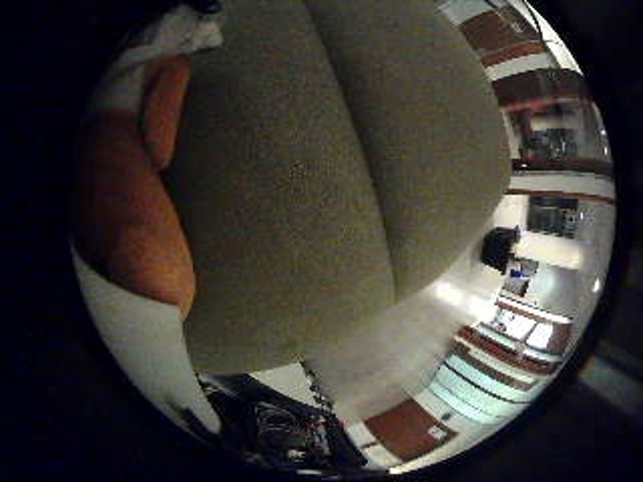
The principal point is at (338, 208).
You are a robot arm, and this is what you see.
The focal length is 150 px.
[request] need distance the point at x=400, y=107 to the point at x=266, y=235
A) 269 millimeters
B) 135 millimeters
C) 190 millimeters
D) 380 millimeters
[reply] B
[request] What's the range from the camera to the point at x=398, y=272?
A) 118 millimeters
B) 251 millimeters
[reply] A
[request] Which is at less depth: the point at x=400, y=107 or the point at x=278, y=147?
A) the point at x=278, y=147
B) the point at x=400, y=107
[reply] A
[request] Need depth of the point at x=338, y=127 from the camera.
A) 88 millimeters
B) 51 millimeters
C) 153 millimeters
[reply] A
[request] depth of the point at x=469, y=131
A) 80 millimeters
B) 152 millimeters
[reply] B
